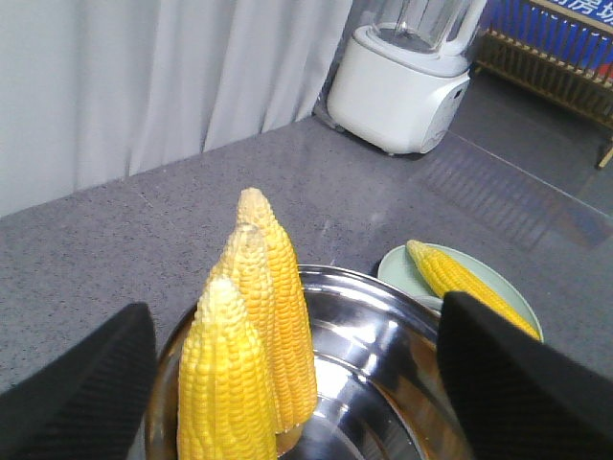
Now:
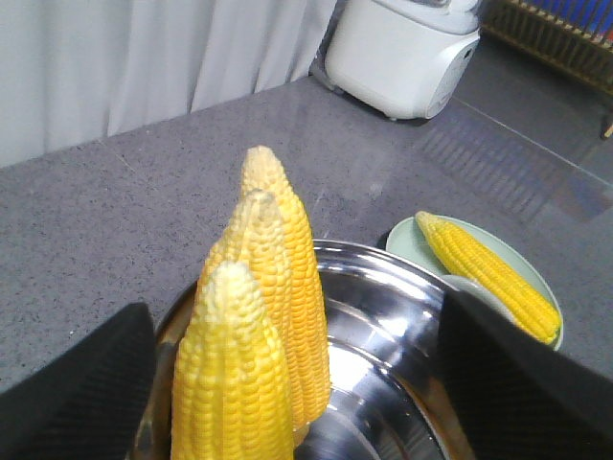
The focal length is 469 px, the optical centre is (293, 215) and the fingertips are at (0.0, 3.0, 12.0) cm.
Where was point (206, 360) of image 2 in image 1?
[202, 352]
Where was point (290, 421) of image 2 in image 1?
[269, 406]
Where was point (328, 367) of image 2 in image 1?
[314, 376]
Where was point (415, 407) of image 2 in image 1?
[390, 407]
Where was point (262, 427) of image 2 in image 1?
[246, 407]
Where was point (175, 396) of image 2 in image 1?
[180, 383]
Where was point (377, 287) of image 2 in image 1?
[359, 306]
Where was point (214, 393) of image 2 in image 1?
[208, 378]
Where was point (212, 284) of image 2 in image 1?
[206, 294]
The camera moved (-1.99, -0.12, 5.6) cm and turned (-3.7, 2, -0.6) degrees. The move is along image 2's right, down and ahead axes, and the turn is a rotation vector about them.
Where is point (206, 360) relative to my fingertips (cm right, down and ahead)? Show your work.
Match in image 1: (202, 352)
Lens distortion: small
With the camera's turn undone = (202, 352) rotated by (3.7, -2, 0.6) degrees = (185, 320)
Shift in y = 320 − 360 = -40 px
Pixels from centre = 320 − 215 = 105 px
Depth = (focal length × move down − pixels from centre × move ahead) ÷ shift = (469 × (-0.12) − 105 × 5.6) ÷ (-40) = (-56.28 − 588) ÷ (-40) = -644.28 ÷ (-40) = 16.1 cm
Right of the camera = (x − centre x) × depth ÷ focal length = (206 − 293) × 16.1 ÷ 469 = -3.0 cm
Down from the camera = (y − centre y) × depth ÷ focal length = (360 − 215) × 16.1 ÷ 469 = 5.0 cm
Offset = (right, down, depth) − fingertips = (-3.0, 5.0, 16.1) − (0.0, 3.0, 12.0) = (-3.0, 2.0, 4.1) cm
Between the fingers? no
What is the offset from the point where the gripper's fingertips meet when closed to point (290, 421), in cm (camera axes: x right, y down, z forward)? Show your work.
Match in image 1: (269, 406)
Lens distortion: small
With the camera's turn undone = (269, 406) rotated by (3.7, -2, 0.6) degrees = (252, 372)
Shift in y = 372 − 421 = -49 px
Pixels from centre = 372 − 215 = 157 px
Depth = (focal length × move down − pixels from centre × move ahead) ÷ shift = (469 × (-0.12) − 157 × 5.6) ÷ (-49) = (-56.28 − 879.2) ÷ (-49) = -935.48 ÷ (-49) = 19.1 cm
Right of the camera = (x − centre x) × depth ÷ focal length = (290 − 293) × 19.1 ÷ 469 = -0.1 cm
Down from the camera = (y − centre y) × depth ÷ focal length = (421 − 215) × 19.1 ÷ 469 = 8.4 cm
Offset = (right, down, depth) − fingertips = (-0.1, 8.4, 19.1) − (0.0, 3.0, 12.0) = (-0.1, 5.4, 7.1) cm
Between the fingers? no
